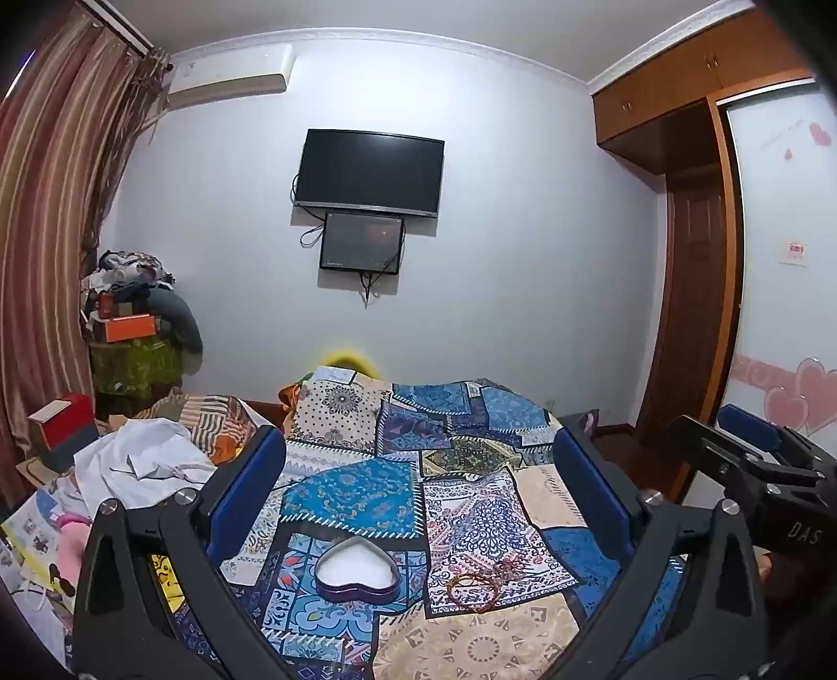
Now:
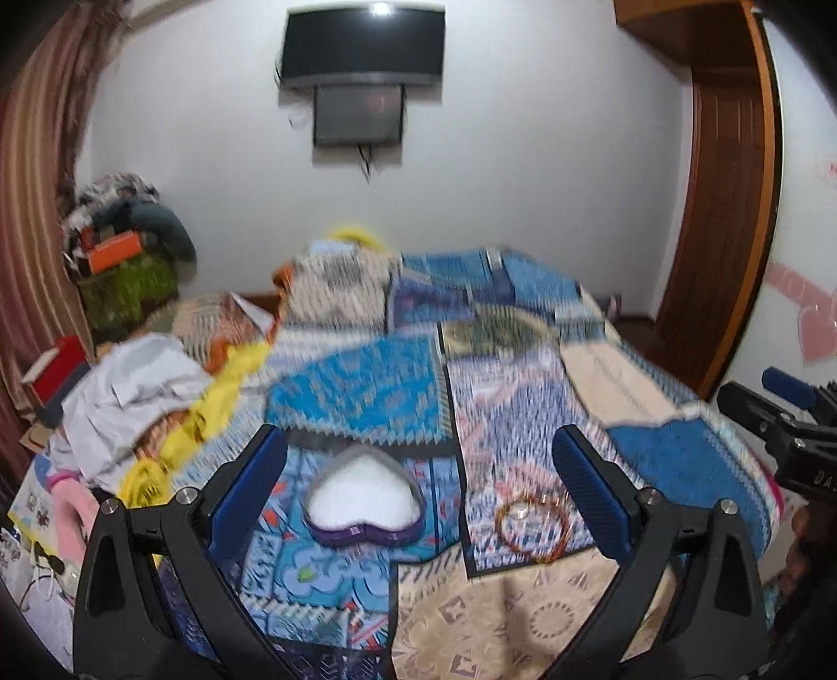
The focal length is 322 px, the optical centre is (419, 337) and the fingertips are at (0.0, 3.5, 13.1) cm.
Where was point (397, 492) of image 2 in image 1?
[381, 568]
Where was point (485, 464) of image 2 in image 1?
[445, 553]
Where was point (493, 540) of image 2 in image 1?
[445, 598]
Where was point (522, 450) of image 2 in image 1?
[472, 544]
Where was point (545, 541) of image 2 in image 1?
[481, 600]
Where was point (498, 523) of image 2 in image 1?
[449, 588]
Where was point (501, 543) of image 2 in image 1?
[450, 600]
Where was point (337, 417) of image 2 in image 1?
[338, 518]
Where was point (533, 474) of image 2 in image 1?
[478, 560]
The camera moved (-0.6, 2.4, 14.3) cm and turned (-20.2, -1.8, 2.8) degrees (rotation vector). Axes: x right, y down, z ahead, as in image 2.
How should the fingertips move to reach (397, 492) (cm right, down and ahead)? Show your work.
In image 1: (381, 568)
Lens distortion: too large to triangulate
Depth: about 25.7 cm
Right of the camera: about -2.0 cm
Down from the camera: about 13.5 cm
From the fingertips = (right, down, depth) - fingertips = (-2.0, 13.5, 25.7) - (0.0, 3.5, 13.1) = (-2.0, 10.0, 12.6) cm
Would the fingertips close on that exact spot? no
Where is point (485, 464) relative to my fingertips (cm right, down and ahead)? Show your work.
In image 1: (445, 553)
Lens distortion: too large to triangulate
Depth: about 27.8 cm
Right of the camera: about 6.1 cm
Down from the camera: about 11.8 cm
From the fingertips = (right, down, depth) - fingertips = (6.1, 11.8, 27.8) - (0.0, 3.5, 13.1) = (6.1, 8.3, 14.7) cm
Would the fingertips close on that exact spot? no
